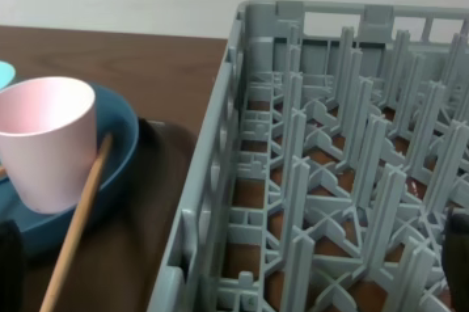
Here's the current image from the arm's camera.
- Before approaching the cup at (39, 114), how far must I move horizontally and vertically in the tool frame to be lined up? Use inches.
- left by 5.7 in; down by 3.0 in
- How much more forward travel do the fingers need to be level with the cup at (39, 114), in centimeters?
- about 22.0 cm
